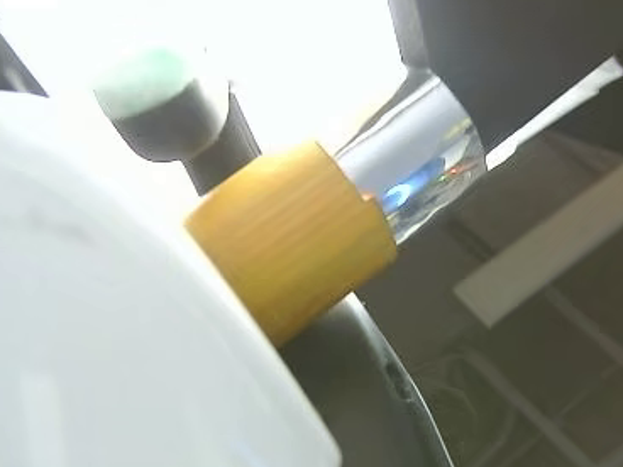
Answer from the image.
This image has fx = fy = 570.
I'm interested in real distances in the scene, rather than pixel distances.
point (x=593, y=417) to point (x=512, y=357) dist - 0.38m
measured depth of point (x=562, y=291) - 2.27m
point (x=508, y=395) camera distance - 2.15m
line length point (x=562, y=291) to point (x=508, y=395) - 0.50m
point (x=529, y=274) depth value - 2.06m
point (x=608, y=422) depth estimate - 1.99m
distance camera to point (x=419, y=278) - 2.23m
